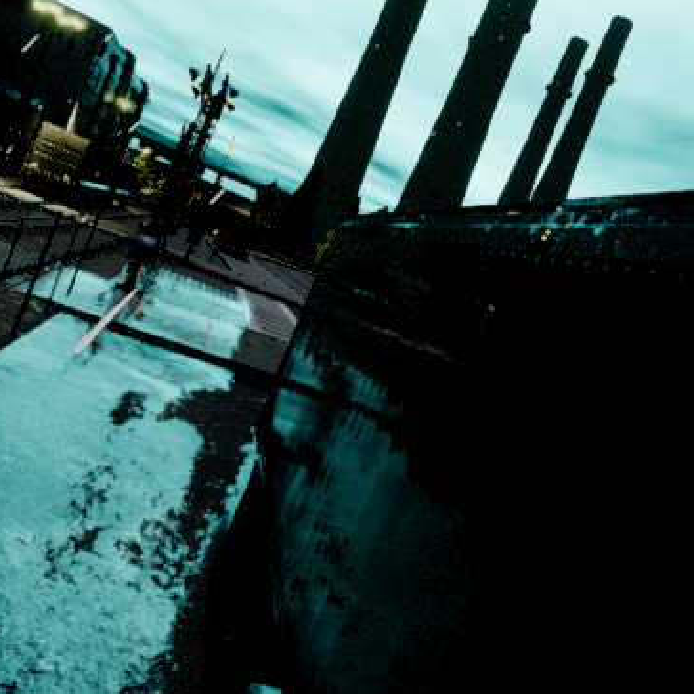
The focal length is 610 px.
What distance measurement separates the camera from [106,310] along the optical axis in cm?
1463

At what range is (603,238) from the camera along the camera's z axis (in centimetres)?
198

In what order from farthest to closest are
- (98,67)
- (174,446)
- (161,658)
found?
(98,67) → (174,446) → (161,658)

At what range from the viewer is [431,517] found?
2526mm

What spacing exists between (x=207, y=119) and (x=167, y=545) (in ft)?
101

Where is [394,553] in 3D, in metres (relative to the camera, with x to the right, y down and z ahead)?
(0.23, 0.91, 2.74)

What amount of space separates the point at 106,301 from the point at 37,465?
9.15 meters

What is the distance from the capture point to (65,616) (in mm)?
5329

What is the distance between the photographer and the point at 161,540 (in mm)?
6941

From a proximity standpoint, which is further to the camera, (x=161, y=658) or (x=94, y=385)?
(x=94, y=385)

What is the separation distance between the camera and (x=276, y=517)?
5.13 m

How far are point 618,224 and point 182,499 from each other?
23.3ft

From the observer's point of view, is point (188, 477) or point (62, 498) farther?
point (188, 477)

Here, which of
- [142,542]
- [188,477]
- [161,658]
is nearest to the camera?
[161,658]

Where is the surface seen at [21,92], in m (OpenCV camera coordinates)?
(-26.74, -21.41, 53.92)

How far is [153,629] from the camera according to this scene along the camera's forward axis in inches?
217

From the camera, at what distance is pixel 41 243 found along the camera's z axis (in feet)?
70.6

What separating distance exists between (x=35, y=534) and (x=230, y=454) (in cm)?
413

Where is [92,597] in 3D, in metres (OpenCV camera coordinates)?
(-2.13, 2.14, 5.67)

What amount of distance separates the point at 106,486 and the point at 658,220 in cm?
723

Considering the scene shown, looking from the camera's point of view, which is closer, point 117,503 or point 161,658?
point 161,658

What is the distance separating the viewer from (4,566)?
217 inches

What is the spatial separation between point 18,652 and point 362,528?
3.14 meters
